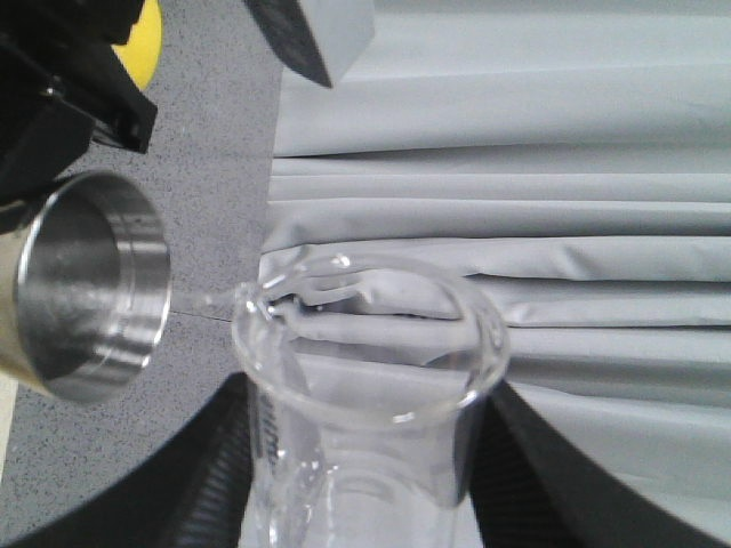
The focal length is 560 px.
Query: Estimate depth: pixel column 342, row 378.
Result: 0.114 metres or so.
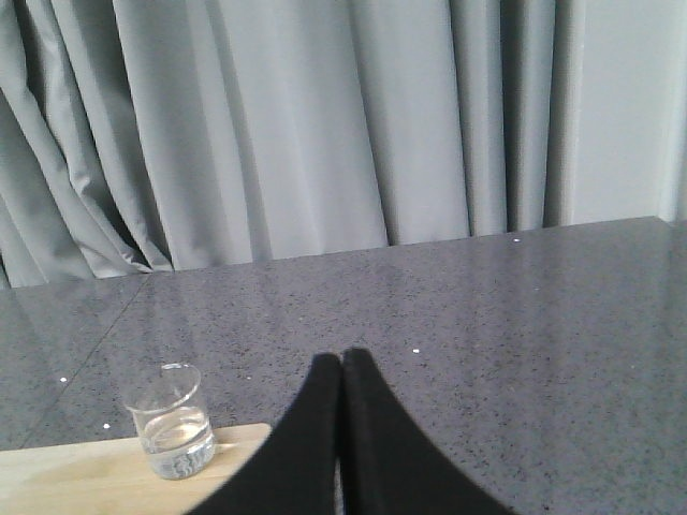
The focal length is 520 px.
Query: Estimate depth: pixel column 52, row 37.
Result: 0.589 metres or so.
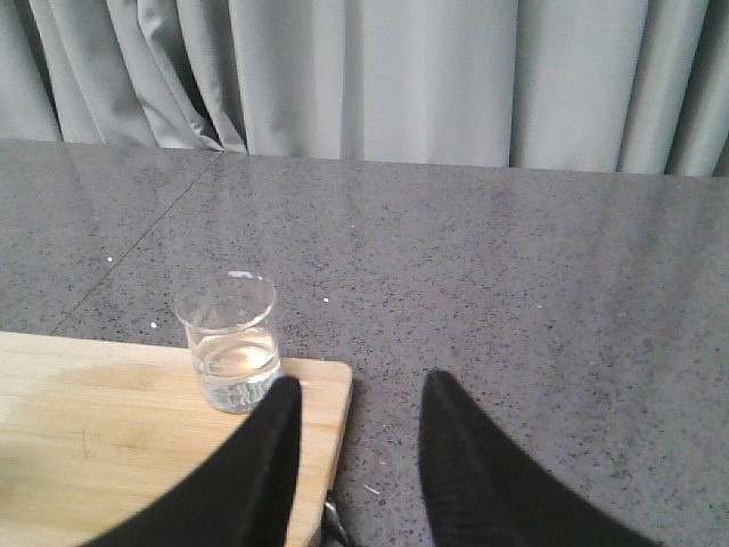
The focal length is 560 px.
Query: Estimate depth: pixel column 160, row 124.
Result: 0.649 metres or so.
